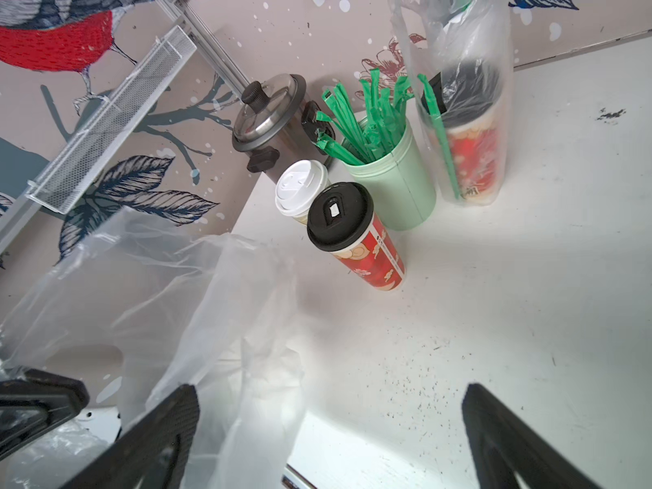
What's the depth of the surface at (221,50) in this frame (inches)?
30.4 inches

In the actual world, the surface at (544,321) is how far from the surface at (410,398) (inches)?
7.1 inches

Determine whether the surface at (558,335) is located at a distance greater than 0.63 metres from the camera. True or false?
false

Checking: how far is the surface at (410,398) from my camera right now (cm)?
35.5 centimetres

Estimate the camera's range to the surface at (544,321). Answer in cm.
31.6 centimetres

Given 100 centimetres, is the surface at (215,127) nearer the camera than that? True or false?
true

